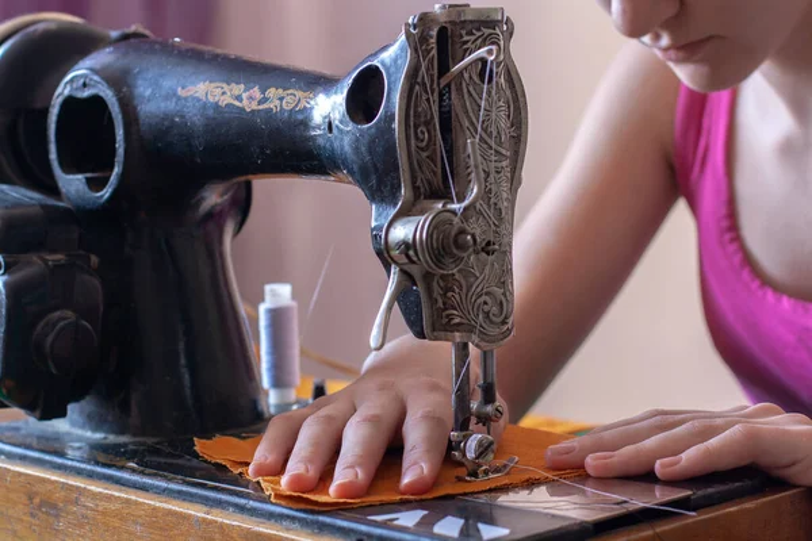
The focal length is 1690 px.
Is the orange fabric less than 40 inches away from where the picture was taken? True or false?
true
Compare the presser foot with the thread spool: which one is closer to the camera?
presser foot
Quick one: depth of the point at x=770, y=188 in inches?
36.1
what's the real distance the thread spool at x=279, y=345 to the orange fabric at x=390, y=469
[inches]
9.2
